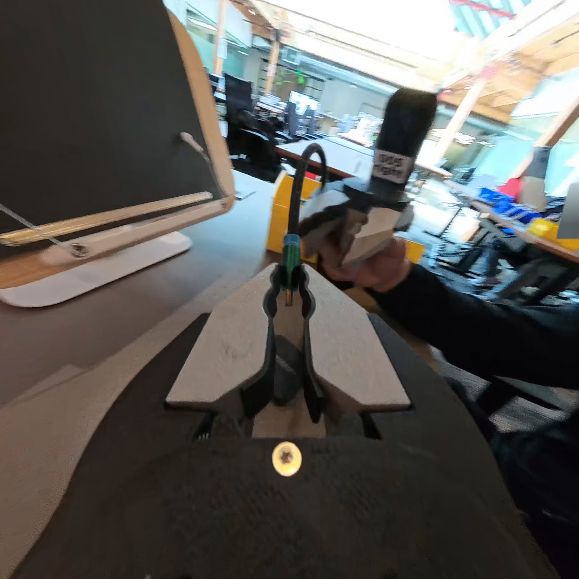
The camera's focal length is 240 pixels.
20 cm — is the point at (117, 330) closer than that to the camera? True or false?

False

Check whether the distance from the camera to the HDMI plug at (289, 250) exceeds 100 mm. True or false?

True

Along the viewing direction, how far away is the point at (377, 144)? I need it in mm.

Its depth is about 249 mm.

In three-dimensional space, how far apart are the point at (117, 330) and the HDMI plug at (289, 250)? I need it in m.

They're about 0.216 m apart.

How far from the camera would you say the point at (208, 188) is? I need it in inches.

Close to 13.2 in.

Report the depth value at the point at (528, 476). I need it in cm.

About 30.1 cm from the camera.

